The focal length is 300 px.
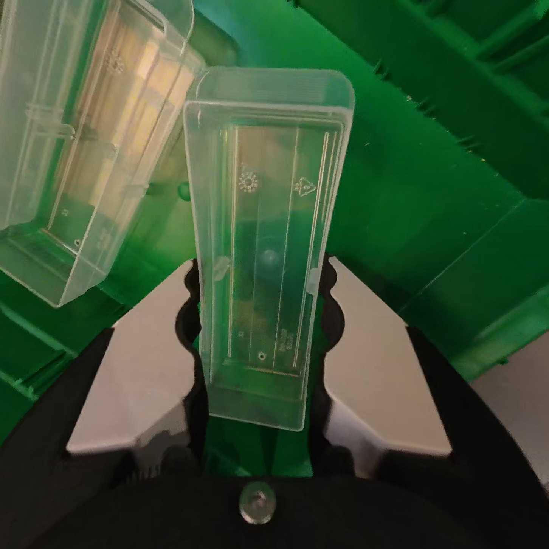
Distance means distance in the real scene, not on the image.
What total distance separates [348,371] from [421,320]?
0.303ft

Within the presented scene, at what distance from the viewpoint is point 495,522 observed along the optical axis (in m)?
0.050

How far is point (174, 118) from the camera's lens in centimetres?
15.3

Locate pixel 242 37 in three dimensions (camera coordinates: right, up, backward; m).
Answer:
(-0.015, 0.104, -0.139)

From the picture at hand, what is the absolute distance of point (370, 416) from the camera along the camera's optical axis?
0.066 metres

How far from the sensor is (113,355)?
0.078 metres

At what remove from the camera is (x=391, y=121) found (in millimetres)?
141

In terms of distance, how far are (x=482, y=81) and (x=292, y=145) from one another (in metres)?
0.068

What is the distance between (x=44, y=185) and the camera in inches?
6.78

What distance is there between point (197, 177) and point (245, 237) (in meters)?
0.044

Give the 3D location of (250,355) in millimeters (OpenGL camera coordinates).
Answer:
(-15, -50, -182)

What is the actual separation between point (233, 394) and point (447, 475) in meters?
0.128

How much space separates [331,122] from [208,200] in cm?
5.8

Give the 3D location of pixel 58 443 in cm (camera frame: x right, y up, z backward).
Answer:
(-4.4, -3.4, -5.7)

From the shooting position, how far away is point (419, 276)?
16.2cm

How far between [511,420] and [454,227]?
0.408 feet

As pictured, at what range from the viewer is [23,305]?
6.26 inches

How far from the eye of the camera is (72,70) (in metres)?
0.152

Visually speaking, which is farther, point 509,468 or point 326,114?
point 326,114
